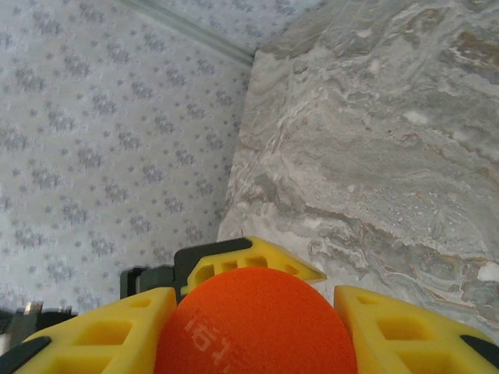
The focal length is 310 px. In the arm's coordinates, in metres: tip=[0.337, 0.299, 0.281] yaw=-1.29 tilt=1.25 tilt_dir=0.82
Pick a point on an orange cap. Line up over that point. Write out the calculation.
Orange cap: pixel (252, 319)
Going straight down, the gripper lands: right of the picture
Error right in the picture ≈ 0.016 m, after correcting for the viewing angle (in raw pixels, the point is left of the landing spot)
Error up in the picture ≈ -0.007 m
Picture right, in the arm's axes = (cos(yaw), sin(yaw)) = (cos(-1.29), sin(-1.29)) = (0.277, -0.961)
Picture up, in the arm's axes = (-sin(yaw), cos(yaw)) = (0.961, 0.277)
Move = error right · picture right + error up · picture up = 0.016 · (0.277, -0.961) + (-0.007) · (0.961, 0.277) = (-0.002, -0.017) m
Target = tip + move = (0.337, 0.299) + (-0.002, -0.017) = (0.335, 0.282) m
Length of the move = √((-0.002)² + (-0.017)²) = 0.017 m
Lined up before moving (within 0.02 m)? 0.017 < 0.02, so yes
